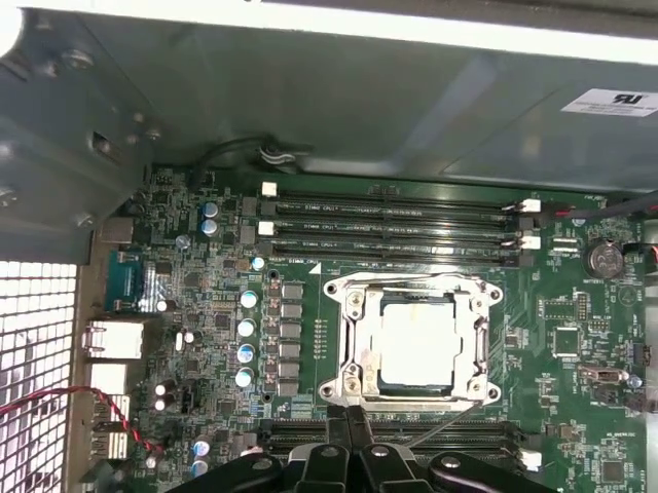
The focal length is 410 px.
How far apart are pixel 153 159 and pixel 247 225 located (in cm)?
6.0

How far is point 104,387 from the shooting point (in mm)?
186

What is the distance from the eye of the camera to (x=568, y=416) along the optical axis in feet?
0.764

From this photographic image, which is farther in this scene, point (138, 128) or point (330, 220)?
point (330, 220)

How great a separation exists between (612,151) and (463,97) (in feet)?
0.292

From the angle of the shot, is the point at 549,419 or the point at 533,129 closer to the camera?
the point at 533,129

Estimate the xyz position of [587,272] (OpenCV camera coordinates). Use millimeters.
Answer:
(153, 12, 238)

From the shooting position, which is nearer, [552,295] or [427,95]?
[427,95]

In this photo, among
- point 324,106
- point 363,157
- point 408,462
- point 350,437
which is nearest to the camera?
point 408,462

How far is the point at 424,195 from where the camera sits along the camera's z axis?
0.761ft

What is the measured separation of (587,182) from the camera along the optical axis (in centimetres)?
22.9

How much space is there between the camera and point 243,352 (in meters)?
0.210

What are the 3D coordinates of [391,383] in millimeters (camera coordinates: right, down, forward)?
(34, 72, 221)

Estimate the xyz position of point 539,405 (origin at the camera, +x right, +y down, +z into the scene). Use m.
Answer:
(0.121, 0.088, 0.232)

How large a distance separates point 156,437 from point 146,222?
0.114 m

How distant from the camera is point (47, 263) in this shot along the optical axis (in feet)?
0.516

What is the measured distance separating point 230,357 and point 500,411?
0.154m

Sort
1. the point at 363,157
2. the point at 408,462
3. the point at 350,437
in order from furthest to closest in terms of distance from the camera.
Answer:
the point at 363,157
the point at 350,437
the point at 408,462

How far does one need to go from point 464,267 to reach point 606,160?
0.086 m

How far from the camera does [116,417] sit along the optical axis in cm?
19.7

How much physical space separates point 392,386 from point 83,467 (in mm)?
155

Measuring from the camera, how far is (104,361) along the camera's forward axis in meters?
0.188

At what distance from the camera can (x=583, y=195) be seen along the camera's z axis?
24.3 centimetres
